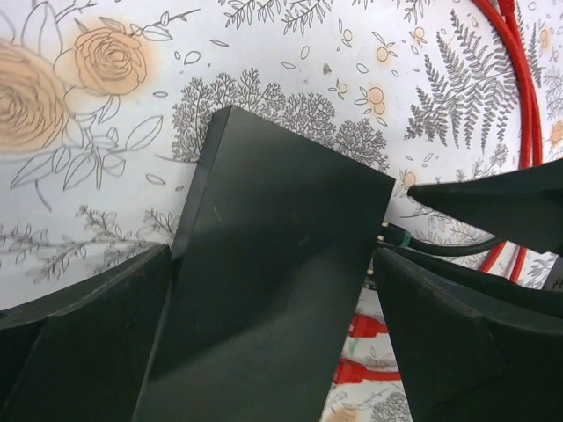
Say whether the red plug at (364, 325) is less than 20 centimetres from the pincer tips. yes
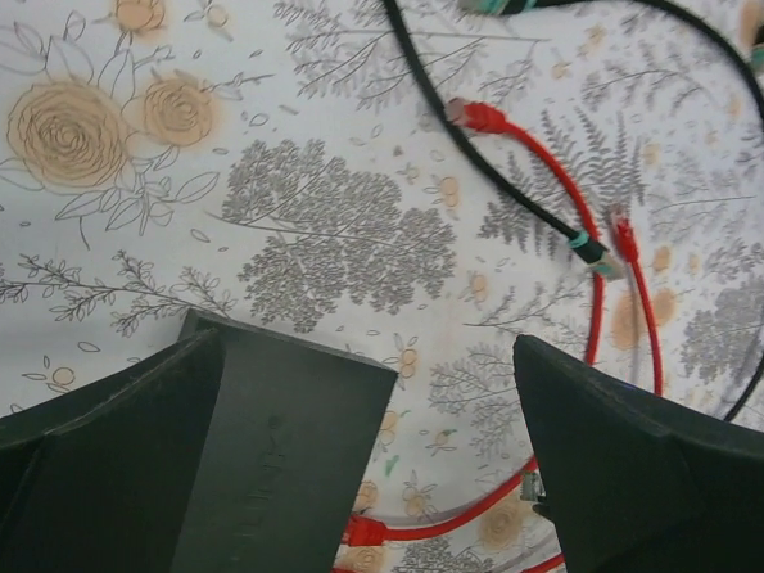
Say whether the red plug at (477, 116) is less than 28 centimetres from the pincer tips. yes
